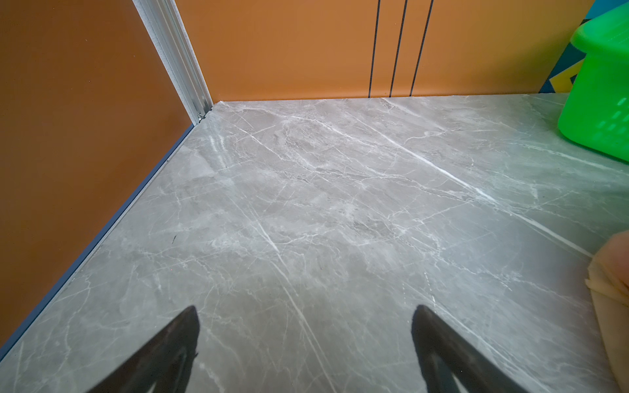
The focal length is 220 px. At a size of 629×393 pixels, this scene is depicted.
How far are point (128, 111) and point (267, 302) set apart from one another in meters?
0.314

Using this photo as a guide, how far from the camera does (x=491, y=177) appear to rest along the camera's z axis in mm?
236

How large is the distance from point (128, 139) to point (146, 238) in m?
0.157

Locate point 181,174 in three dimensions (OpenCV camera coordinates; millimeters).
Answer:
(-166, -23, 291)

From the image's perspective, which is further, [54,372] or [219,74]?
[219,74]

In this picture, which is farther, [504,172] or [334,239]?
[504,172]

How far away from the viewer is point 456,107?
33.1cm

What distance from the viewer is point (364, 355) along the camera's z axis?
146mm

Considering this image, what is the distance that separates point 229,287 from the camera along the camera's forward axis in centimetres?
18.5

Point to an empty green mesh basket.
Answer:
[602,102]

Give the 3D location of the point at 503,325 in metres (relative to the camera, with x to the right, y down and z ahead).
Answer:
(0.133, 0.084, 0.149)

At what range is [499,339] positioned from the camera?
0.474 ft

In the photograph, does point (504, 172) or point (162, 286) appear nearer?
point (162, 286)

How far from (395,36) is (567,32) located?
23.7 centimetres

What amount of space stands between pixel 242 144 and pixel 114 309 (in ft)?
0.717

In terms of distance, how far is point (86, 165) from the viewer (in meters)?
0.252

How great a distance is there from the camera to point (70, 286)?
201 millimetres

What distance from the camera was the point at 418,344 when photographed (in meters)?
0.086
